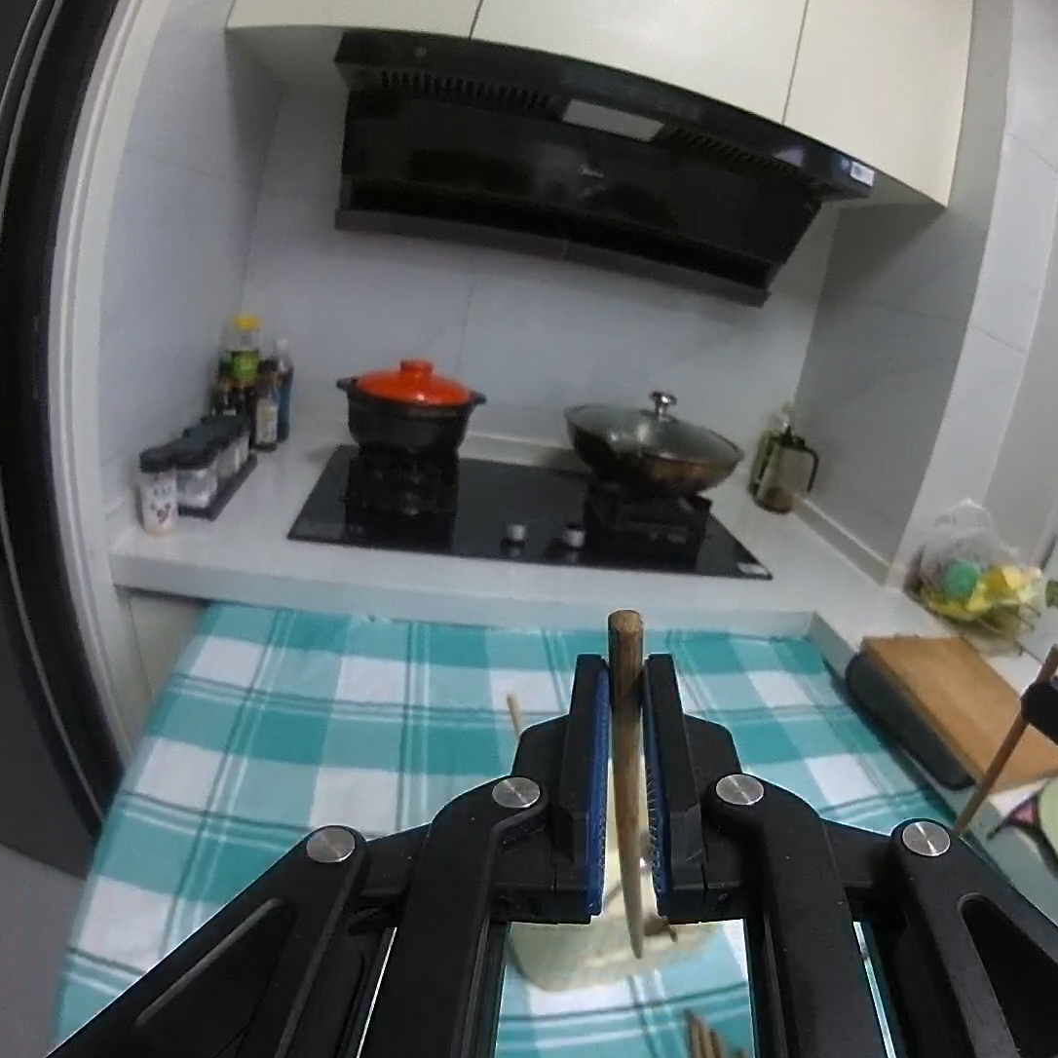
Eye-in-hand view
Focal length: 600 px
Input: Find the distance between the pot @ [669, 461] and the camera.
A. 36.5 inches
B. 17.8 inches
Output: A.
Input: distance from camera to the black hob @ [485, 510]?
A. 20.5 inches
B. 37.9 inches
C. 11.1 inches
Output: B.
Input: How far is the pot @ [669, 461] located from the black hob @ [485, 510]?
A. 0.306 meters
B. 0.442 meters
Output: A.
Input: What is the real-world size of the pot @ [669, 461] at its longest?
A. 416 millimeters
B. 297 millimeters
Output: B.
